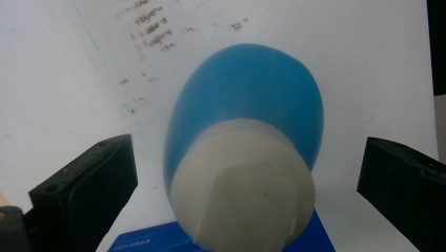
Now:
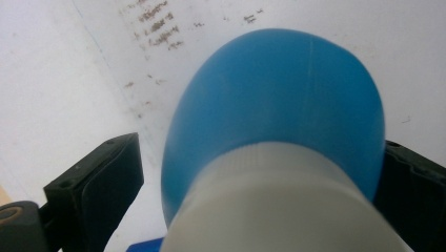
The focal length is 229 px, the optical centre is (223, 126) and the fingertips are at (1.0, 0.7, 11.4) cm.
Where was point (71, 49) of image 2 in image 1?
[68, 46]
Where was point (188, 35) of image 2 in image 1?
[180, 38]
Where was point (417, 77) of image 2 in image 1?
[379, 83]
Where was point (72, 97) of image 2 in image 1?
[67, 91]
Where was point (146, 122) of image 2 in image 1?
[139, 117]
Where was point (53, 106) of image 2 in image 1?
[47, 100]
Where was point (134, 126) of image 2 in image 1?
[127, 120]
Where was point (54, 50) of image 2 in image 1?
[51, 47]
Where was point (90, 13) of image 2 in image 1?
[89, 13]
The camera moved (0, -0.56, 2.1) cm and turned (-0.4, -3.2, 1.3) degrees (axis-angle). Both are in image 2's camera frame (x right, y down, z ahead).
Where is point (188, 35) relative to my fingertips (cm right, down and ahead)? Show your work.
Match in image 1: (180, 38)
Lens distortion: small
Corrected for the turn = (180, 38) rotated by (0.4, 3.2, -1.3) degrees = (191, 38)
Shift in x = 191 - 188 = 3 px, too small to triangulate
Depth: about 19.8 cm
Right of the camera = (x - centre x) * depth / focal length = (188 - 223) * 19.8 / 229 = -3.0 cm
Down from the camera = (y - centre y) * depth / focal length = (35 - 126) * 19.8 / 229 = -7.9 cm
Offset = (right, down, depth) - fingertips = (-3.0, -7.9, 19.8) - (1.0, 0.7, 11.4) = (-4.0, -8.6, 8.4) cm
Is that point where the fingertips would close? no
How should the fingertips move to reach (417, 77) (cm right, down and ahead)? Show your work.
Match in image 1: (379, 83)
Lens distortion: small
Corrected for the turn = (379, 83) rotated by (0.4, 3.2, -1.3) degrees = (398, 76)
Shift in x = 398 - 417 = -19 px
Pixels from centre = 398 - 223 = 175 px
Depth = (focal length * move right - pixels from centre * move ahead) / shift = (229 * 0 - 175 * 2.1) / (-19) = (0 - 367.5) / (-19) = -367.5 / (-19) = 19.3 cm
Right of the camera: about 16.5 cm
Down from the camera: about -4.2 cm
Offset = (right, down, depth) - fingertips = (16.5, -4.2, 19.3) - (1.0, 0.7, 11.4) = (15.5, -4.9, 7.9) cm
Is that point where the fingertips would close? no
